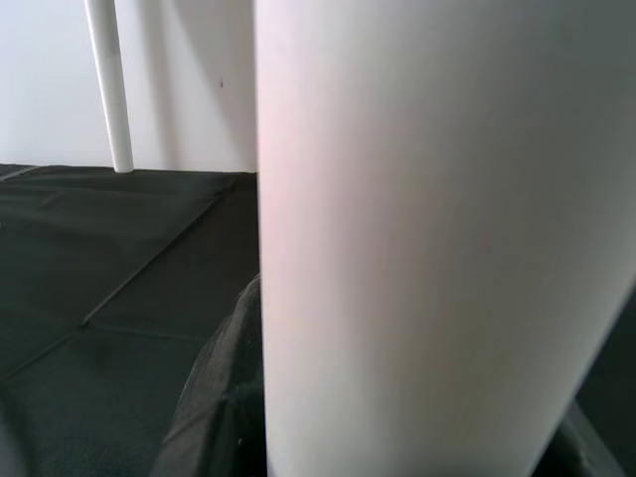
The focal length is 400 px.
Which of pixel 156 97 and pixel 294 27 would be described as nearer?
pixel 294 27

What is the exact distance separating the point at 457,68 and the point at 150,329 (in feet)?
0.927

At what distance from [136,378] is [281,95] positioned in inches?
9.23

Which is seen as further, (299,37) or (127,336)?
(127,336)

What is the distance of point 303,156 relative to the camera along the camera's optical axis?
0.050m

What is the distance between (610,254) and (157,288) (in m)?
0.328

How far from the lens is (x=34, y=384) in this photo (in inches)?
8.92

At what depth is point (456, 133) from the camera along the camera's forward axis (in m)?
0.044

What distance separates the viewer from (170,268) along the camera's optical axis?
14.37 inches

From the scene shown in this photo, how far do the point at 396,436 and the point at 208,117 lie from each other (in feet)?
1.895

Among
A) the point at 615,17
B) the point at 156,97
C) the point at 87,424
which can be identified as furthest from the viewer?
the point at 156,97

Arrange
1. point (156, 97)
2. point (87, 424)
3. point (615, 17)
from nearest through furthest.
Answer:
point (615, 17) → point (87, 424) → point (156, 97)

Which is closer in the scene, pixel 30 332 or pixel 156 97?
pixel 30 332

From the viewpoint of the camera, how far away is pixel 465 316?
0.172 feet

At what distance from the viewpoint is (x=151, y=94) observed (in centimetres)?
57.7

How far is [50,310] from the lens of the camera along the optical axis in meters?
0.294

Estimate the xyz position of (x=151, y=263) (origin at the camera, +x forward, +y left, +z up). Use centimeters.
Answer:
(37.3, 15.4, -2.9)

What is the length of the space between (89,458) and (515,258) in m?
0.214

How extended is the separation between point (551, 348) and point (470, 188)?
2.8 centimetres

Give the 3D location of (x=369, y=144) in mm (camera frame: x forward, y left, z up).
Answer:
(46, -6, 10)

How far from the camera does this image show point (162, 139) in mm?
597

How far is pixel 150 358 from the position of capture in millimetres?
251

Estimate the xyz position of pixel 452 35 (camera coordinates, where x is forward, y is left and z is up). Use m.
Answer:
(0.041, -0.014, 0.020)
